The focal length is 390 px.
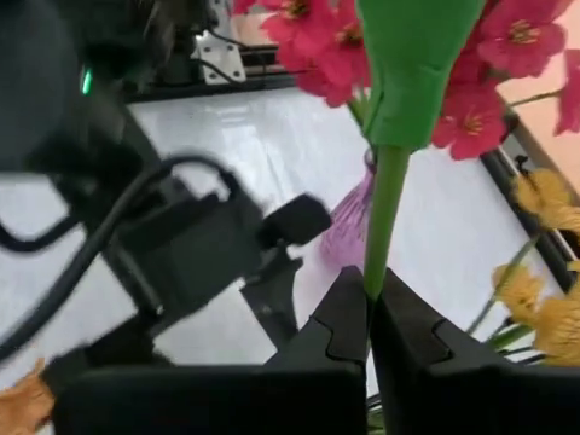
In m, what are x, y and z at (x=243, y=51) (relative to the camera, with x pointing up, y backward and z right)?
(0.229, -0.549, -0.063)

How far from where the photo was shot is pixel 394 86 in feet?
0.23

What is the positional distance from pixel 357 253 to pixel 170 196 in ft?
0.77

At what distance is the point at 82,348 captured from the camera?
178 mm

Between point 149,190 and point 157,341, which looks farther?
point 157,341

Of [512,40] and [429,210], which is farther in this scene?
[429,210]

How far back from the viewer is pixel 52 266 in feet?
1.26

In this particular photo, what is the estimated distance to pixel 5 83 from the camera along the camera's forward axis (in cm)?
13.3

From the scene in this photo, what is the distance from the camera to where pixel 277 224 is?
0.23m

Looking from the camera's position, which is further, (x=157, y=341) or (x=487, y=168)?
(x=487, y=168)

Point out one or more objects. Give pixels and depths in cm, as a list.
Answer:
- pink vase (347,227): 38.7 cm
- broad leaf (409,73): 6.7 cm

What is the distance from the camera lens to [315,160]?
0.48 metres

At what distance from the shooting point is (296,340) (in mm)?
66

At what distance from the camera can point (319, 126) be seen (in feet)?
1.67

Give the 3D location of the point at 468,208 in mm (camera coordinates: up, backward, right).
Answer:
(11, -458, 217)

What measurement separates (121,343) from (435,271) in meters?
0.33

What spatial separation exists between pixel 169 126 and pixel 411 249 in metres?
0.32

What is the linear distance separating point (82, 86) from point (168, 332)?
0.27 m
